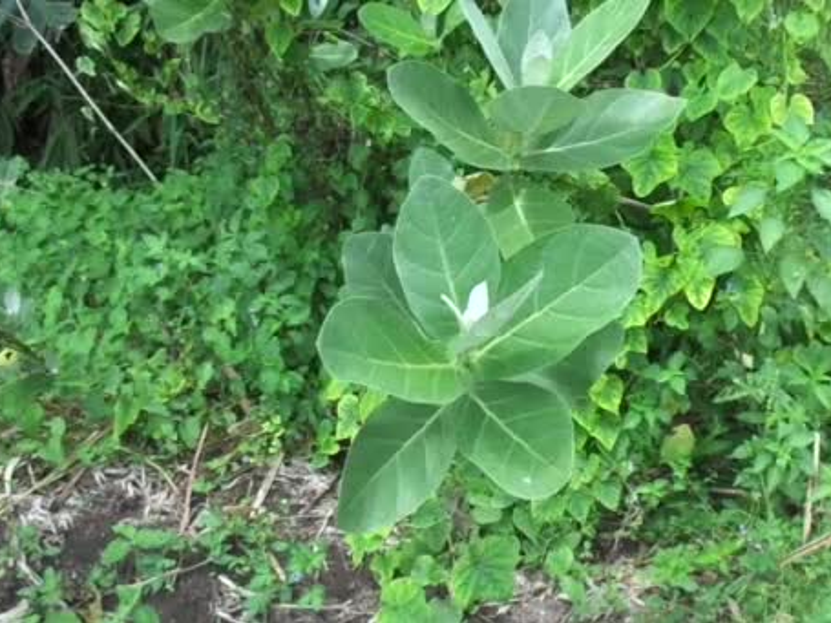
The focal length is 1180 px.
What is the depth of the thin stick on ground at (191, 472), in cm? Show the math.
Endpoints: (204, 424), (182, 533)
True span: about 24.2 cm
Apparent span = sqrt((204 - 182)^2 + (533 - 424)^2) = 111 px
Distance = focal length * true span / apparent span = 1180 * 24.2 / 111 = 257.3 cm
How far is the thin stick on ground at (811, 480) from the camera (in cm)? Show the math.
Endpoints: (818, 431), (804, 544)
True span: about 22.2 cm
Apparent span = sqrt((818 - 804)^2 + (544 - 431)^2) = 114 px
Distance = focal length * true span / apparent span = 1180 * 22.2 / 114 = 229.8 cm
